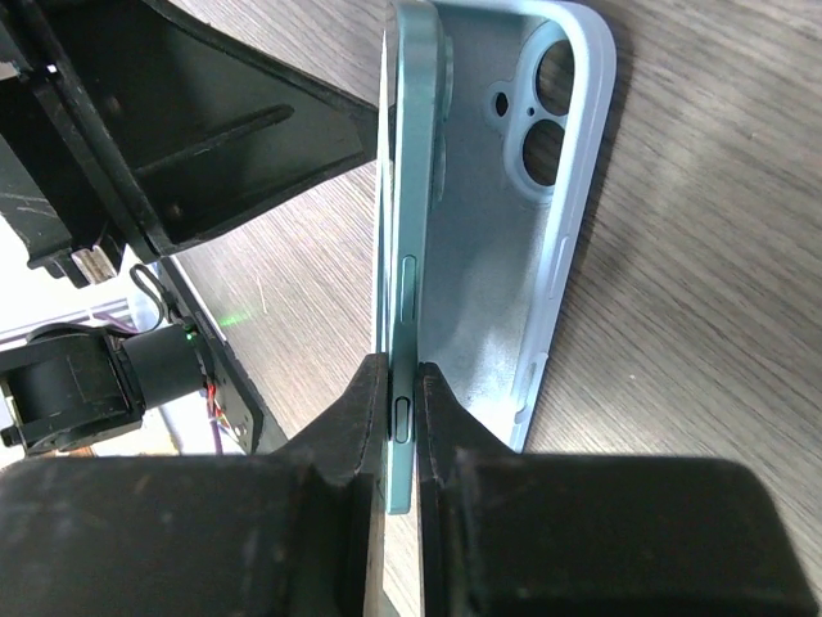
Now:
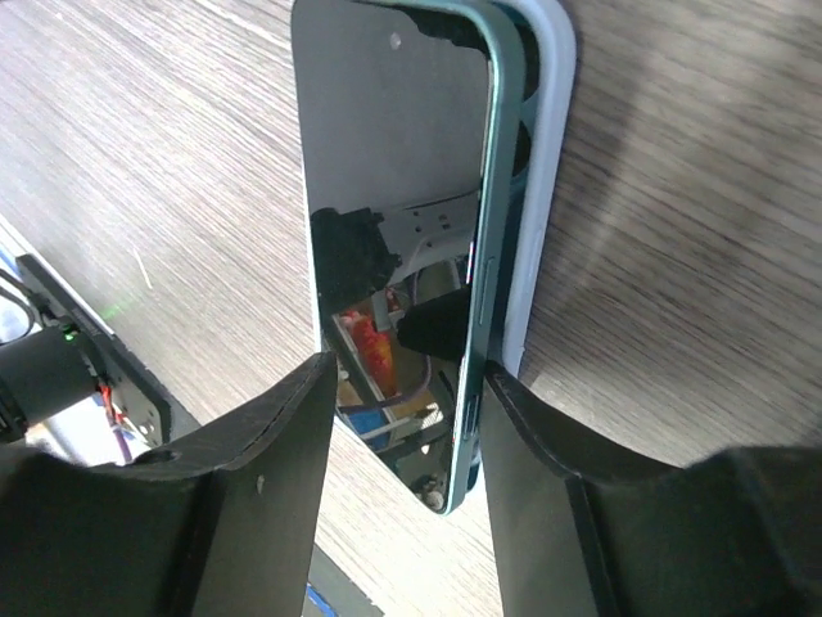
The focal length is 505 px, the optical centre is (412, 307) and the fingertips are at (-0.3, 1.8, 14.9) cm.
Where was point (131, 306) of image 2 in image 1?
[245, 322]
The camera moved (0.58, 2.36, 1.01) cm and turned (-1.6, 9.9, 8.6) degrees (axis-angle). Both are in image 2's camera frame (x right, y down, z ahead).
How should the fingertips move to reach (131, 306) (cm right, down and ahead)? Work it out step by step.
Same point in image 1: (245, 322)
Lens distortion: small
Corrected for the turn = (245, 322) rotated by (1.6, -9.9, -8.6) degrees = (145, 342)
Disparity in y = 342 - 306 = 36 px
Pixels from centre = 342 - 307 = 35 px
Depth = (focal length * move down - pixels from centre * move ahead) / disparity = (505 * 2.36 - 35 * 1.01) / 36 = (1191.8 - 35.35) / 36 = 1156.45 / 36 = 32.1 cm
Right of the camera ~ -18.1 cm
Down from the camera ~ -0.1 cm
From the fingertips = (right, down, depth) - fingertips = (-18.1, -0.1, 32.1) - (-0.3, 1.8, 14.9) = (-17.8, -1.9, 17.2) cm
Between the fingers? no
